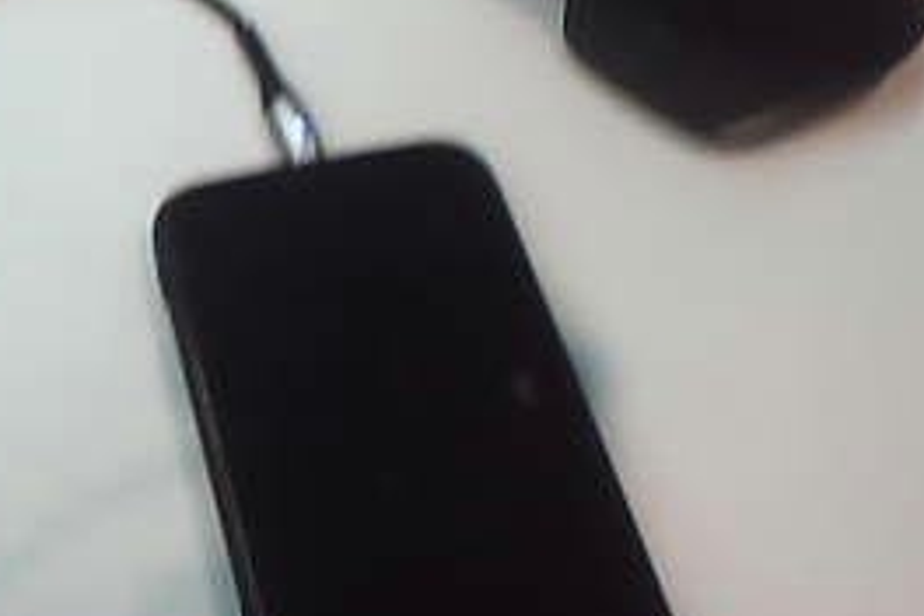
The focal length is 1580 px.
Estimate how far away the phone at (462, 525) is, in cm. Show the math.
True size ≈ 8.1 cm
Edges: (239, 587), (617, 483)
Size in the image = sqrt((617 - 239)^2 + (587 - 483)^2) = 392 px
Distance = focal length * true size / size in the image = 1580 * 8.1 / 392 = 32.6 cm
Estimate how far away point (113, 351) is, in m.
0.348
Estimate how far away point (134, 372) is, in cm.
34.6
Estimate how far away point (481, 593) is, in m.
0.316
